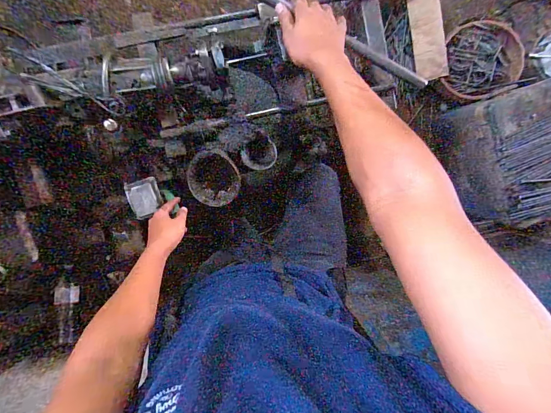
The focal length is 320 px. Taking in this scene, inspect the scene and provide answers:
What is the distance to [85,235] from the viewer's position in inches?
29.89

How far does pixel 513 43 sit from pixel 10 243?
1749 mm

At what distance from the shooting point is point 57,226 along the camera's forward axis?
733 millimetres

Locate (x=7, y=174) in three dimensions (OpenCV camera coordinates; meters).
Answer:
(-0.541, -0.064, 0.648)

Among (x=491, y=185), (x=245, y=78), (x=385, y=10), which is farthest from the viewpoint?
(x=385, y=10)

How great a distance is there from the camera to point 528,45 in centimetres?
138.6

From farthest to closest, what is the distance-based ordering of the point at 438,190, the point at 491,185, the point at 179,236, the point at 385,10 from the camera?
the point at 385,10 → the point at 491,185 → the point at 179,236 → the point at 438,190

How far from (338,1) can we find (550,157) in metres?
1.01

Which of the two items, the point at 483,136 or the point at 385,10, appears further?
the point at 385,10

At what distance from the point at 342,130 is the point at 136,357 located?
1.233ft

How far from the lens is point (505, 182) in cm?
112.9

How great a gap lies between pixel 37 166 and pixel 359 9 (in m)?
0.76

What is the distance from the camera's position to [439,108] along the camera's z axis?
53.49 inches

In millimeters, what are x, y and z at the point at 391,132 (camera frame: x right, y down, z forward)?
(120, -77, 328)

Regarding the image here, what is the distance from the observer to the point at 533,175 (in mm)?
1142

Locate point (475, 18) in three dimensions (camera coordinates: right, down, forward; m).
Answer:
(0.799, -0.753, 1.261)

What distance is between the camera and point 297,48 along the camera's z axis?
0.45m

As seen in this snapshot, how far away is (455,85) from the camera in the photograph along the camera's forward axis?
50.87 inches

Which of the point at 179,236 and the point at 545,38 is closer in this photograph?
the point at 179,236

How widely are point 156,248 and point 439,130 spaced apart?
4.264 feet

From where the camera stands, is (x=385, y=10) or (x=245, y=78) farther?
(x=385, y=10)

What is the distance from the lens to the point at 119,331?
39.5 centimetres

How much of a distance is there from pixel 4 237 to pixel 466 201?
1.51 metres
